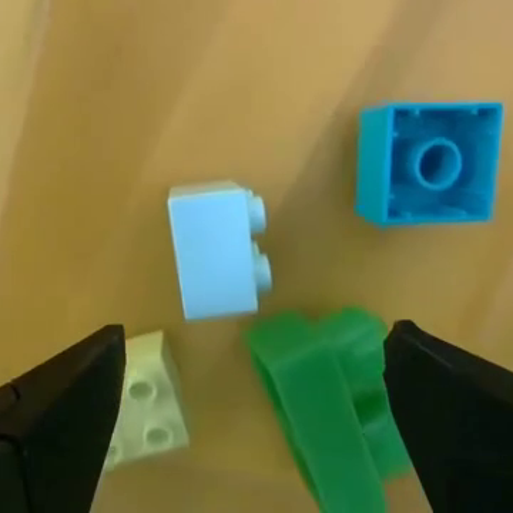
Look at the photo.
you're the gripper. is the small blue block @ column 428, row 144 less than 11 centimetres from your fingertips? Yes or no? yes
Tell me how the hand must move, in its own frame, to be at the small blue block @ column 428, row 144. right: 4.8 centimetres, up: 4.3 centimetres, forward: 2.9 centimetres
